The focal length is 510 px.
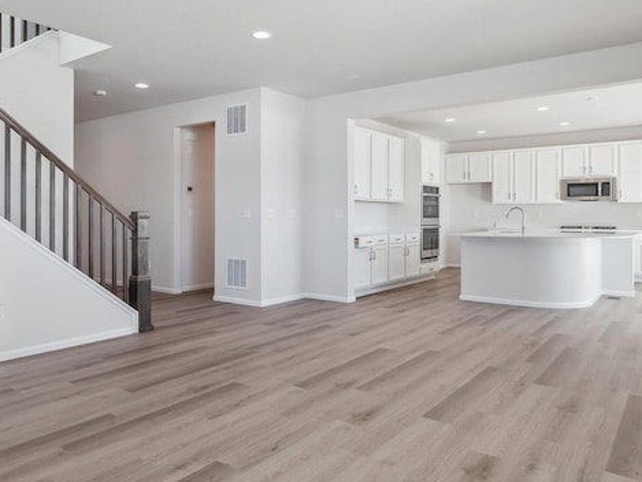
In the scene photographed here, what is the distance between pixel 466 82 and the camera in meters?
5.56

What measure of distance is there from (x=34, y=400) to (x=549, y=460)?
2818 millimetres

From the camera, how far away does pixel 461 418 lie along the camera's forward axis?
287 cm

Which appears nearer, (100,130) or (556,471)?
(556,471)

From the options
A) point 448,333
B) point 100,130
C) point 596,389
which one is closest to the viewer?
point 596,389

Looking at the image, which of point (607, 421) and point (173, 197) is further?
point (173, 197)

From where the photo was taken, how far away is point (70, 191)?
603 centimetres

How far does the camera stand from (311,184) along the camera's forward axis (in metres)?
6.86

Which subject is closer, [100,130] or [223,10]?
[223,10]

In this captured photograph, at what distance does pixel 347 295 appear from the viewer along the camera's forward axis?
261 inches

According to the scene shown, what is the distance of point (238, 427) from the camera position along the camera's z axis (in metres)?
2.70

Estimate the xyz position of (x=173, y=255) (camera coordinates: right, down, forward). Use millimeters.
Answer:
(-2091, 200, 7188)

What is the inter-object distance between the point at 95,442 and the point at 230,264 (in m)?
4.10

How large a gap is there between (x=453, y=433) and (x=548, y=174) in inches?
311

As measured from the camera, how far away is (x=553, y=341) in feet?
15.2

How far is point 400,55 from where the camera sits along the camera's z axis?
4.92 meters

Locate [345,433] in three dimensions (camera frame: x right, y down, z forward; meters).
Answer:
(0.12, 0.98, 2.66)

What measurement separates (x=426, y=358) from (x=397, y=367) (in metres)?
0.37

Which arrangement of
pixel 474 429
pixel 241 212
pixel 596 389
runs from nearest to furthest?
pixel 474 429 < pixel 596 389 < pixel 241 212

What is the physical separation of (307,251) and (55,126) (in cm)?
336

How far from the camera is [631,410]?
3.03 meters

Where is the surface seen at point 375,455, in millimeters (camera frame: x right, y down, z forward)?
(250, 987, 2418)

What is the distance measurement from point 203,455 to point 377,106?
191 inches
